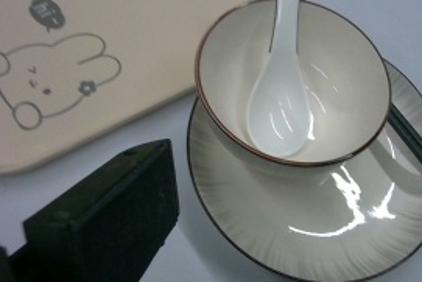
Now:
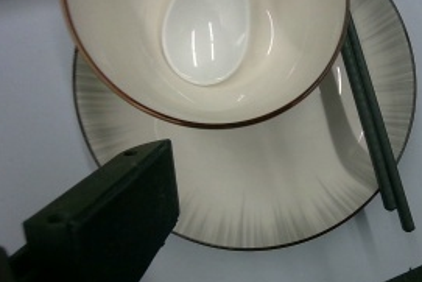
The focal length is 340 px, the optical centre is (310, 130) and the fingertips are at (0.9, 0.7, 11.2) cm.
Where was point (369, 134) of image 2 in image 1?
[420, 156]
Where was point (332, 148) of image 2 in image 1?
[394, 184]
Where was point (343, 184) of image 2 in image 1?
[412, 205]
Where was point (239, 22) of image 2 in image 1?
[301, 104]
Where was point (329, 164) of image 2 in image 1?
[395, 195]
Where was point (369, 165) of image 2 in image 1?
out of view
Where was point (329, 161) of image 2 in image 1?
[394, 193]
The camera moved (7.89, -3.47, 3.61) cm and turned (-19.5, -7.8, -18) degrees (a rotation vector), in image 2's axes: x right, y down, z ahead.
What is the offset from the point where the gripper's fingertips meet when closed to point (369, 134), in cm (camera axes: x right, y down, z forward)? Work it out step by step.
Same point in image 1: (420, 156)
Lens distortion: small
Without the rotation = (420, 156) rotated by (19.5, 7.8, 18) degrees = (480, 82)
Shift in x = 480 - 369 = 111 px
Pixels from centre = 480 - 310 = 170 px
Depth = (focal length × move right - pixels from centre × move ahead) / shift = (340 × 7.89 - 170 × 3.61) / 111 = (2682.6 - 613.7) / 111 = 2068.9 / 111 = 18.6 cm
Right of the camera = (x - centre x) × depth / focal length = (369 - 310) × 18.6 / 340 = 3.2 cm
Down from the camera = (y - centre y) × depth / focal length = (134 - 130) × 18.6 / 340 = 0.2 cm
From the fingertips = (right, down, depth) - fingertips = (3.2, 0.2, 18.6) - (0.9, 0.7, 11.2) = (2.3, -0.5, 7.4) cm
Is that point where the fingertips would close? no
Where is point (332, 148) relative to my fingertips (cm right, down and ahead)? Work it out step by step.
Same point in image 1: (394, 184)
Lens distortion: small
Without the rotation = (394, 184) rotated by (19.5, 7.8, 18) degrees = (440, 101)
Shift in x = 440 - 332 = 108 px
Pixels from centre = 440 - 310 = 130 px
Depth = (focal length × move right - pixels from centre × move ahead) / shift = (340 × 7.89 - 130 × 3.61) / 108 = (2682.6 - 469.3) / 108 = 2213.3 / 108 = 20.5 cm
Right of the camera = (x - centre x) × depth / focal length = (332 - 310) × 20.5 / 340 = 1.3 cm
Down from the camera = (y - centre y) × depth / focal length = (148 - 130) × 20.5 / 340 = 1.1 cm
From the fingertips = (right, down, depth) - fingertips = (1.3, 1.1, 20.5) - (0.9, 0.7, 11.2) = (0.4, 0.4, 9.3) cm
Is that point where the fingertips would close? no
